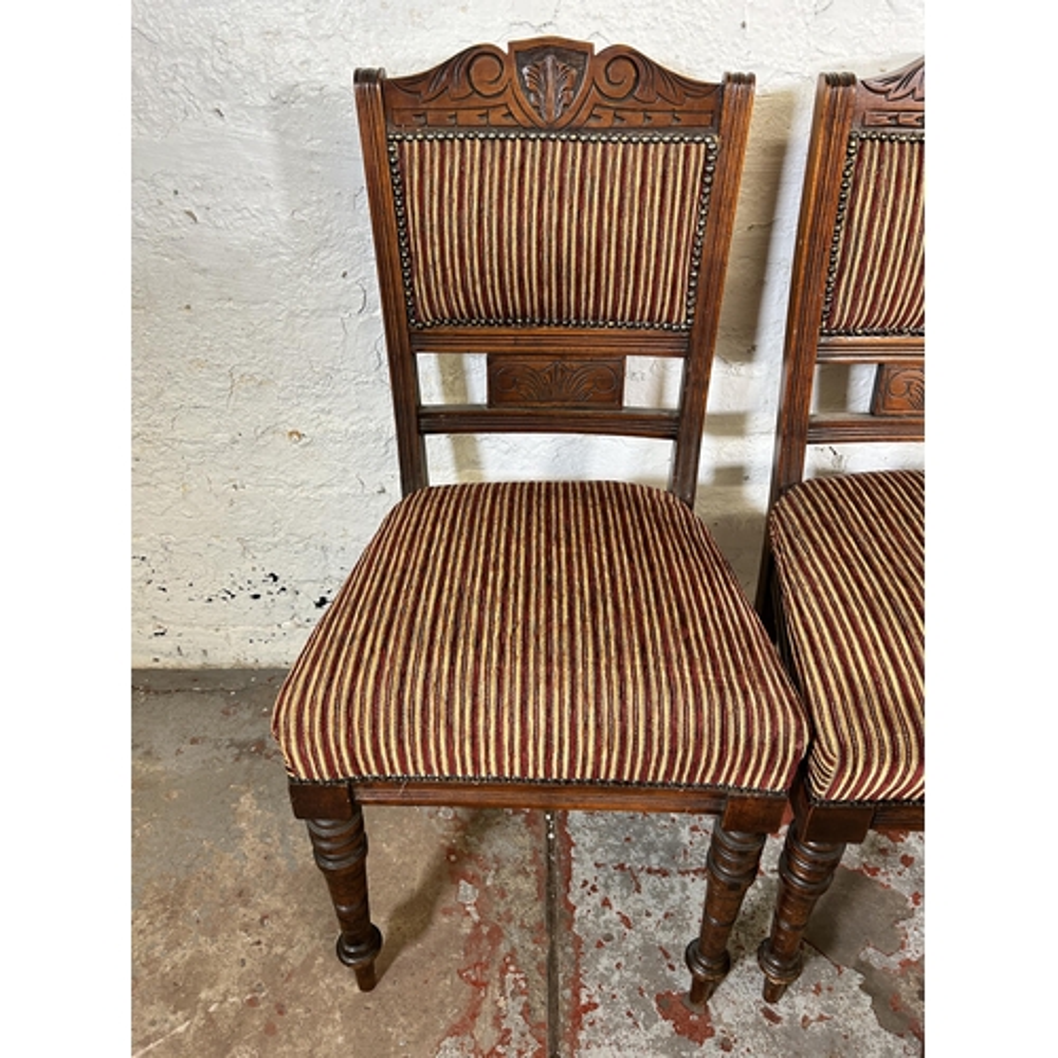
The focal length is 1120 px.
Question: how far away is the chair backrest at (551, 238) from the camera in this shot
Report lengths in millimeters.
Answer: Depth: 1139 mm.

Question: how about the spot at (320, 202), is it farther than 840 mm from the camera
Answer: Yes

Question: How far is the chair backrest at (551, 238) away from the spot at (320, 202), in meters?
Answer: I get 0.278 m.

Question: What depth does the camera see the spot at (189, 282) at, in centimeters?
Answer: 129.7 cm, roughly.

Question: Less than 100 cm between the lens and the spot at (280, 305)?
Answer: No

